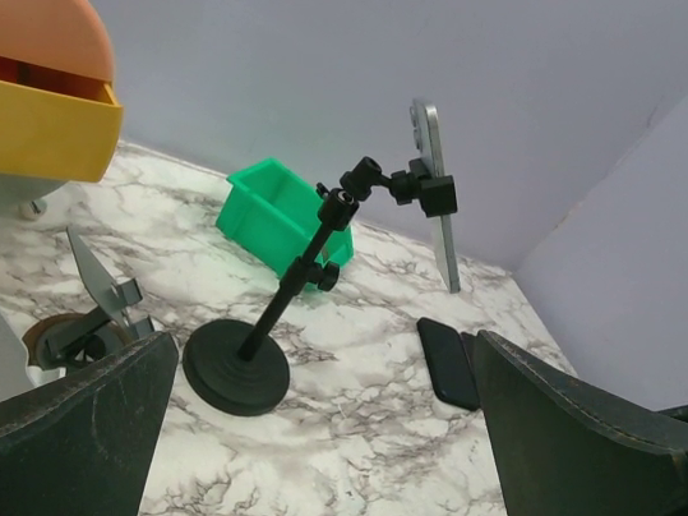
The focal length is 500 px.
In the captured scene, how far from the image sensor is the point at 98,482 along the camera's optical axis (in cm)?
10.1

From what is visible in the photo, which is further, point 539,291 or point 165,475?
point 539,291

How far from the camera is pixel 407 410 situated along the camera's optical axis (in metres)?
0.602

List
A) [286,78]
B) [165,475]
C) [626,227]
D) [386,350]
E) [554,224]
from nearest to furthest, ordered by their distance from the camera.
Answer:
1. [165,475]
2. [386,350]
3. [286,78]
4. [626,227]
5. [554,224]

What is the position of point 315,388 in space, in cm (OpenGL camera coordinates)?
(-3.1, -14.5, -54.8)

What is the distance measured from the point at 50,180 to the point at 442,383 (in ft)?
1.675

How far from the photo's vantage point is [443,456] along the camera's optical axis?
57.3 centimetres

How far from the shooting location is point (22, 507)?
7.7 centimetres

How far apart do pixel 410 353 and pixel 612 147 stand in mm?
607

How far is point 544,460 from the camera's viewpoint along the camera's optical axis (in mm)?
97

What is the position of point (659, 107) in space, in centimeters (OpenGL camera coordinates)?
(58.2, 27.6, -92.1)

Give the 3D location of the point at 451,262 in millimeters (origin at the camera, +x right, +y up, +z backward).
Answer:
(82, -4, -382)

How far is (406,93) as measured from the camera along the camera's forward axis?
2.552ft

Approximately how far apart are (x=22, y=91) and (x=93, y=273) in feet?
0.479

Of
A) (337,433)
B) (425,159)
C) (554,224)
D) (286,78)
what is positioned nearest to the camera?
(425,159)

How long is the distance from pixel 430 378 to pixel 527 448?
1.918ft

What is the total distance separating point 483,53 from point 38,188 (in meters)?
0.625

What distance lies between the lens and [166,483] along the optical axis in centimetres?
38.8

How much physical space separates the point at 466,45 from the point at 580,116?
28.7 cm

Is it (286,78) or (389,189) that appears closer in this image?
(389,189)

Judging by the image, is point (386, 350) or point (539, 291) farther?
point (539, 291)

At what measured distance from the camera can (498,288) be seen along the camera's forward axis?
1.025 metres

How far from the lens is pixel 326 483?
46.4cm
